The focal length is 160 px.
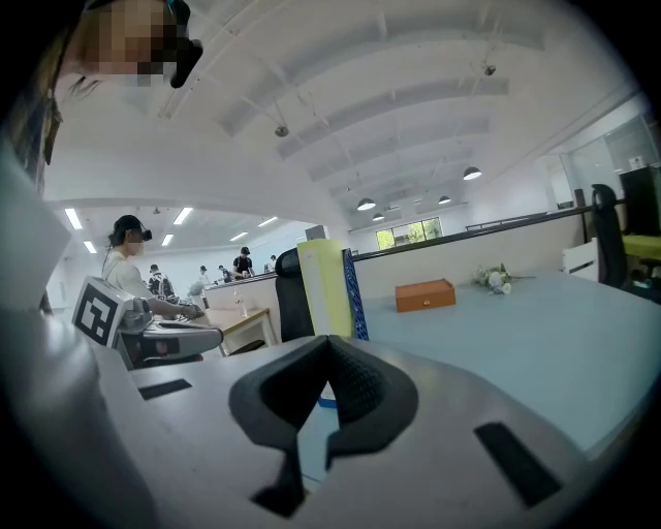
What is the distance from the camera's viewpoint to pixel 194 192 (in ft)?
5.824

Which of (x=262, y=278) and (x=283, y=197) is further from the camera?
(x=283, y=197)

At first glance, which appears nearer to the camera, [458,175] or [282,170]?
[282,170]

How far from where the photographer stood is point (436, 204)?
518.6cm

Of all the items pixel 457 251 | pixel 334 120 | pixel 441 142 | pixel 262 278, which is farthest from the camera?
pixel 441 142

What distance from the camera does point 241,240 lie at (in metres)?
5.957

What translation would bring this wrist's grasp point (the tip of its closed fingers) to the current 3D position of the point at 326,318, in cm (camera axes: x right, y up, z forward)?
(0.0, -3.1, 11.1)

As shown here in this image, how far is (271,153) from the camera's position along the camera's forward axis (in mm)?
3112

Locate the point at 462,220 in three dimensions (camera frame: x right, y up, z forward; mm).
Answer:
(5181, 1602, 5047)

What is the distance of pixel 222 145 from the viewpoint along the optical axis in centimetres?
207.9

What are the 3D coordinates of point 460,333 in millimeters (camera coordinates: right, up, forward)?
(377, -213, 358)

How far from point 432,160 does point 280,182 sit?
14.459 ft

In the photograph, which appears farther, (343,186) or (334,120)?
(343,186)

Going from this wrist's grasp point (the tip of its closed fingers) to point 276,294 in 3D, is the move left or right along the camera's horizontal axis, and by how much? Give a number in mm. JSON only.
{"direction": "left", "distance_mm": 410}

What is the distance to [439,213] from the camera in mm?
5362

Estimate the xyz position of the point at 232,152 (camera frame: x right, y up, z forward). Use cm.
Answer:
(-186.8, 204.9, 230.2)

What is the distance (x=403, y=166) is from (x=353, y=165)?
1567 mm

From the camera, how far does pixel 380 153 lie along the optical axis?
11.590 feet

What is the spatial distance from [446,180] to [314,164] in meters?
4.719

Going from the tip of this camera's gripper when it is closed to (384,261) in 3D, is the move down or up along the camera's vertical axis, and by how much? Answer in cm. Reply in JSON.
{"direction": "up", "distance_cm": 4.7}

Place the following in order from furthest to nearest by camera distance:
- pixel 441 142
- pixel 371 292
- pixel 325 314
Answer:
pixel 441 142 → pixel 371 292 → pixel 325 314

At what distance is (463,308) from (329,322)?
1.855 feet

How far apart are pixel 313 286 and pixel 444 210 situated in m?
7.099

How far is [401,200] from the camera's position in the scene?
5.615 m

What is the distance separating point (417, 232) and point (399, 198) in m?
1.518

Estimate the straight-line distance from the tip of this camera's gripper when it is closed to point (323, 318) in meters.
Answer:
0.117

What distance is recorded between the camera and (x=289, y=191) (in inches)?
150.13
